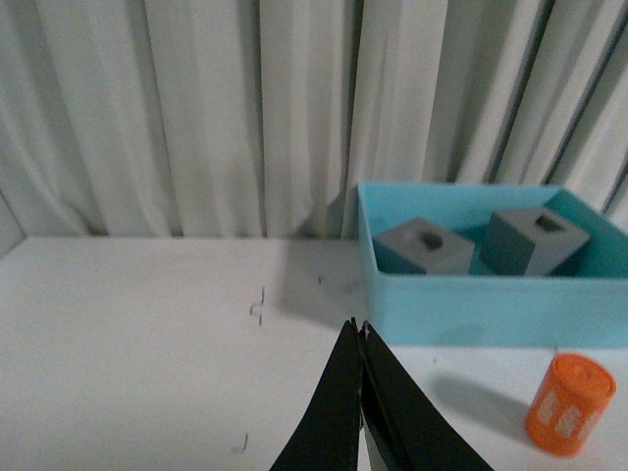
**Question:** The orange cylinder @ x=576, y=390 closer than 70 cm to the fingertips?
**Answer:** Yep

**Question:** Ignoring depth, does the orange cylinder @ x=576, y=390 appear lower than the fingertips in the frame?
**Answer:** Yep

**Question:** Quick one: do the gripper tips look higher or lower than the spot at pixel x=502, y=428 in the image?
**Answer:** Higher

